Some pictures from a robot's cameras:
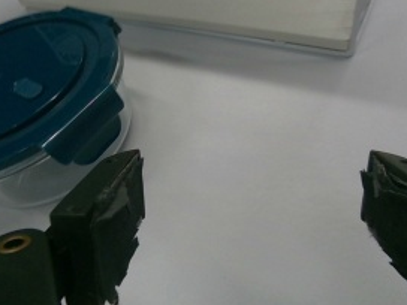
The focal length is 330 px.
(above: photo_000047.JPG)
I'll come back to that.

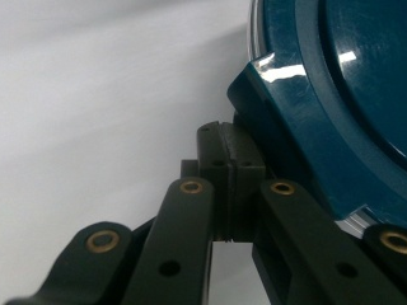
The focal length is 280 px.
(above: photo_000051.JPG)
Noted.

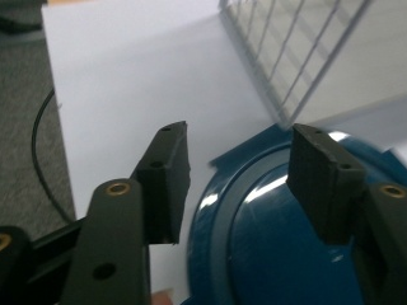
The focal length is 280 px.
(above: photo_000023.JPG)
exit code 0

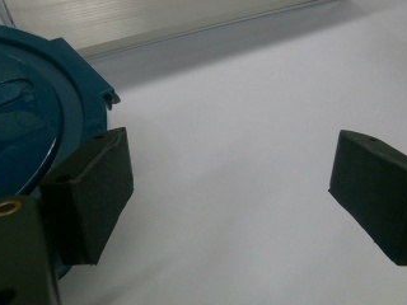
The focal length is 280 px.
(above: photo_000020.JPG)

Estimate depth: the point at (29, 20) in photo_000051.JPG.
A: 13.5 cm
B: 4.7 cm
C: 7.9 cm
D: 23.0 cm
A
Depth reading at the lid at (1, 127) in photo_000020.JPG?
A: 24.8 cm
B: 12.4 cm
B
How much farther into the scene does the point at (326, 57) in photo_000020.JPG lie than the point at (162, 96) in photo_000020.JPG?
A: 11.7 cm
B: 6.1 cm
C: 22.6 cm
B
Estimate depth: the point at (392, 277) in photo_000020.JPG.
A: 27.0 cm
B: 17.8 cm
B
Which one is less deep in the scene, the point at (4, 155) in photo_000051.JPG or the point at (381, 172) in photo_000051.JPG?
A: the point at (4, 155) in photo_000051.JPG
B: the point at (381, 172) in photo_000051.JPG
B
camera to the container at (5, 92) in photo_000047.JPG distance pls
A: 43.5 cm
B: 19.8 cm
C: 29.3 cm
B
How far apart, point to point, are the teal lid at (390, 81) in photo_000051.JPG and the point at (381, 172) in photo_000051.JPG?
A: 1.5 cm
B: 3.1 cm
B
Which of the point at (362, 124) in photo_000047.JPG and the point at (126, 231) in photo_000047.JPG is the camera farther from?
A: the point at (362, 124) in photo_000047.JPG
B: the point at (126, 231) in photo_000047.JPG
A
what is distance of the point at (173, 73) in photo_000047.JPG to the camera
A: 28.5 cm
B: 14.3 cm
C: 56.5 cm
A
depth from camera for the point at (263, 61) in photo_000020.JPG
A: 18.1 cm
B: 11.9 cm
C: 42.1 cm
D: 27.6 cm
D
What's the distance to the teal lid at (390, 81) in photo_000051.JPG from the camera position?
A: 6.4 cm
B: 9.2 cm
B
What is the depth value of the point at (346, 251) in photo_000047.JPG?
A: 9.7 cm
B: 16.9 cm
B
